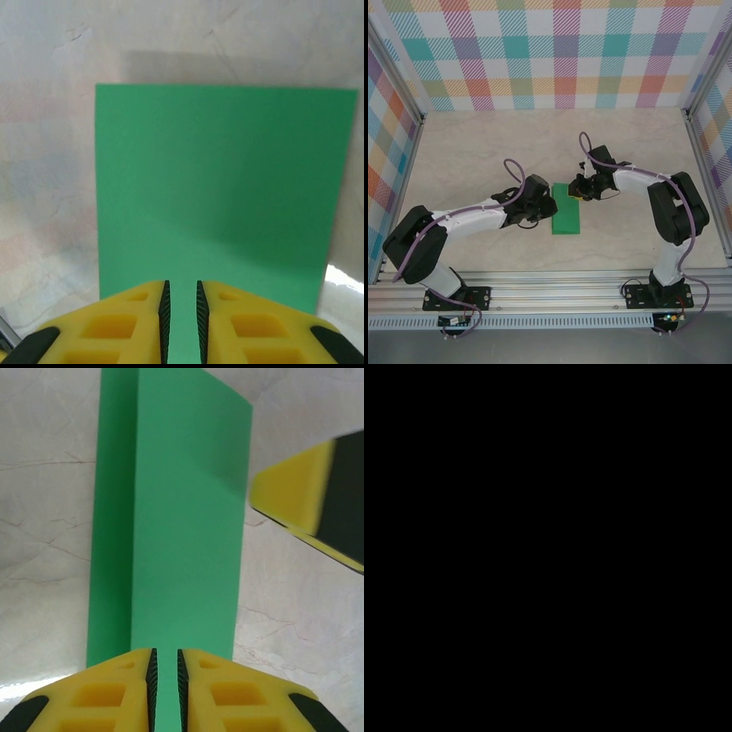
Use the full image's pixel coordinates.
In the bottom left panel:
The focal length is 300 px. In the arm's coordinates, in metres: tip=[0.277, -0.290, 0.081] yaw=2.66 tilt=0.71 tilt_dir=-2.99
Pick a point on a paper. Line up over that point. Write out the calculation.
Paper: at (177, 520)
Going straight down, the gripper lands at: (93, 617)
Offset right in the image ≈ 0.047 m
Offset up in the image ≈ 0.047 m
Image right, in the arm's axes = (cos(yaw), sin(yaw)) = (cos(2.66), sin(2.66)) = (-0.886, 0.463)
Image up, in the arm's axes = (-sin(yaw), cos(yaw)) = (-0.463, -0.886)
Move = offset right × image right + offset up × image up = 0.047 × (-0.886, 0.463) + 0.047 × (-0.463, -0.886) = (-0.063, -0.020) m
Target = tip + move = (0.277, -0.290) + (-0.063, -0.020) = (0.214, -0.310) m
Distance to move = √((-0.063)² + (-0.020)²) = 0.066 m
Lined up already (within 0.02 m)? 0.066 ≥ 0.02, so no
